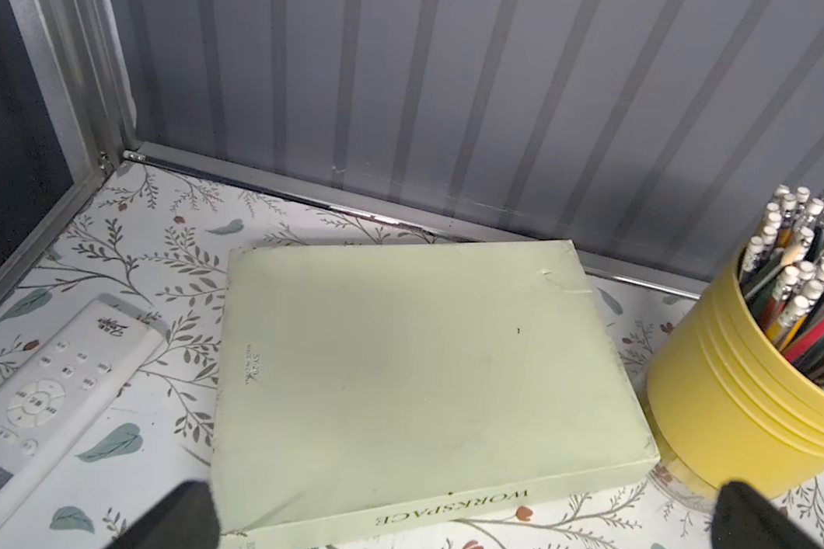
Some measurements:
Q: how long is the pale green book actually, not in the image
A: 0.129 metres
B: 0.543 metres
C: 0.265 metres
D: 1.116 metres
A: C
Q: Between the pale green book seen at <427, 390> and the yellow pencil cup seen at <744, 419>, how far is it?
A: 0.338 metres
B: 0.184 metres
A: B
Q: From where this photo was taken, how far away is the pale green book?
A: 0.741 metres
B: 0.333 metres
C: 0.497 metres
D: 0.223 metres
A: B
